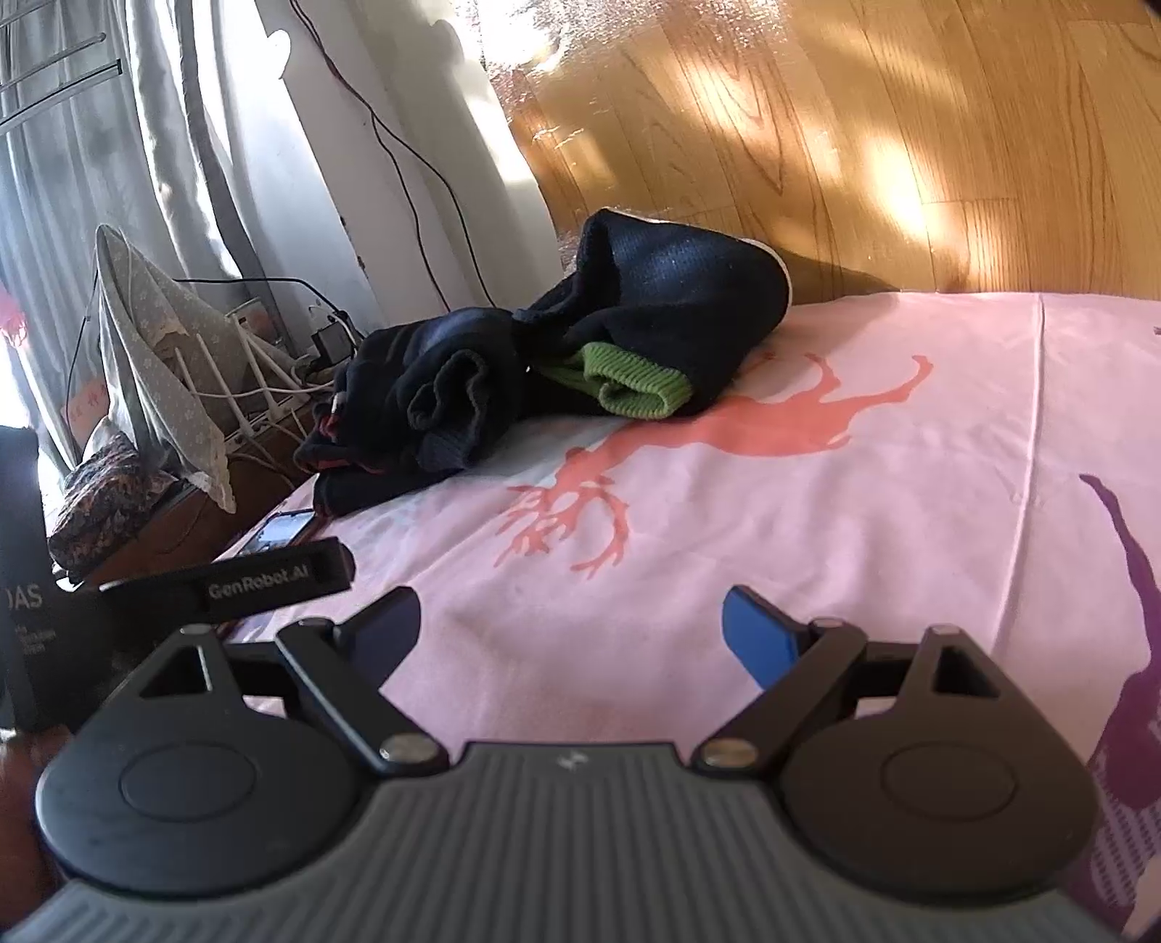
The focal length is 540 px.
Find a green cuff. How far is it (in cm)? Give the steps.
Pixel: (622, 381)
Endpoints: (603, 407), (625, 350)
Span in pixels = √((625 - 603)² + (407 - 350)²) = 61 px
Actual span ≈ 4.1 cm
Depth = focal length · actual span / span in pixels = 540 · 4.1 / 61 = 36.3 cm
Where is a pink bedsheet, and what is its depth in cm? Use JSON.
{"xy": [908, 463], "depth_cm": 22.1}
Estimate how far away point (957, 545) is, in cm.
16.8
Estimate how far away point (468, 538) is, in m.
0.316
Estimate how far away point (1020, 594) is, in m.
0.136
